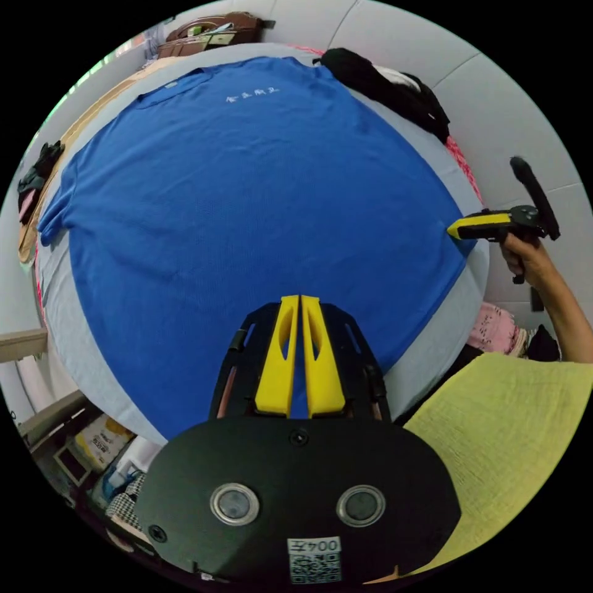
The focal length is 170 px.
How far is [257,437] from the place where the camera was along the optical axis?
45 mm

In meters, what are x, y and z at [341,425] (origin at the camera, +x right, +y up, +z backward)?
(0.014, -0.042, -0.049)

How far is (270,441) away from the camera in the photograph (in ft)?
0.14

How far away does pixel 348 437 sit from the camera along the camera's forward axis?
45 millimetres

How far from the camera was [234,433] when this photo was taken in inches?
1.78

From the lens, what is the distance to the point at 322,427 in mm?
49

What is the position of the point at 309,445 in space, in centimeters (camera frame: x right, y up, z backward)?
(0.3, -4.6, -4.4)

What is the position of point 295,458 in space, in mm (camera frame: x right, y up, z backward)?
(-2, -48, -40)

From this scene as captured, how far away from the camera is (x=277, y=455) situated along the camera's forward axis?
0.133 ft

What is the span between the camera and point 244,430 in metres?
0.05

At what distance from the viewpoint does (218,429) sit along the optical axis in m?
0.04

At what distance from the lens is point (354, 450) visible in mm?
42
